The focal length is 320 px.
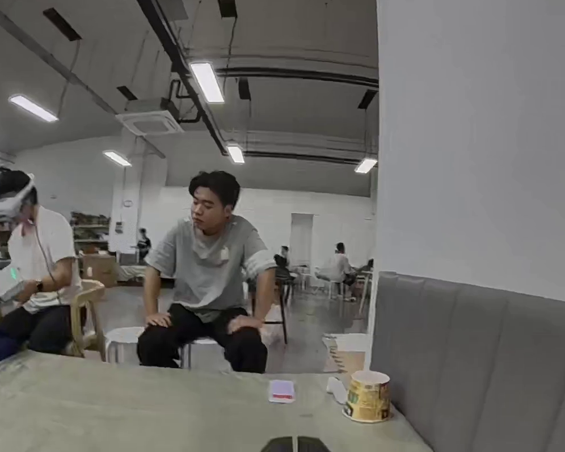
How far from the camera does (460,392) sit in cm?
49.2

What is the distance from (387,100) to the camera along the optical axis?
1500mm

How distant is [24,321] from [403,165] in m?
1.81

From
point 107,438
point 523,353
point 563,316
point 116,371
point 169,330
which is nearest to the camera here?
point 563,316

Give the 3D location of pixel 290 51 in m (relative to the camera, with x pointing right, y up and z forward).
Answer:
(0.116, 3.219, 5.464)

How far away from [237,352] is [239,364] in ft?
0.17

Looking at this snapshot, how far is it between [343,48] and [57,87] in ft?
19.36

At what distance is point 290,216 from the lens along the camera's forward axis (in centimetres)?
786.1

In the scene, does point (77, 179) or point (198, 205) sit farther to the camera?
point (77, 179)

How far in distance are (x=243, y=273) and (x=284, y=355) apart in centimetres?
168.1

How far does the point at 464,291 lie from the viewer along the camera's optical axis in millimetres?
563

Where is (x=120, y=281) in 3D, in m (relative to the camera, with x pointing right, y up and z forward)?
(-4.033, -1.200, 7.328)

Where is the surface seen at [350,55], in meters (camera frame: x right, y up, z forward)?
(1.159, 3.129, 5.331)

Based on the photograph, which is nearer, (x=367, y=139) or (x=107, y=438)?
(x=107, y=438)

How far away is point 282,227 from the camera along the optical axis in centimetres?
782.2

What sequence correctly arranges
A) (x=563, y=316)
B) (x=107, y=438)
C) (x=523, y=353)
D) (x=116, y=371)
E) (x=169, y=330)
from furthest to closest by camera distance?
1. (x=169, y=330)
2. (x=116, y=371)
3. (x=107, y=438)
4. (x=523, y=353)
5. (x=563, y=316)

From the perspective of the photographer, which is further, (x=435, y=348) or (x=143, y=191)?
(x=143, y=191)

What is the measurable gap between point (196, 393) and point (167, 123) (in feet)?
18.98

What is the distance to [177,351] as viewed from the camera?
1.30 metres

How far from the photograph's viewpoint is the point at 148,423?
2.003 ft

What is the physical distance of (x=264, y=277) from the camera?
143.0 cm

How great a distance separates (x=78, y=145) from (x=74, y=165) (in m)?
0.61

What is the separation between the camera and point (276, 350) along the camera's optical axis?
3046mm
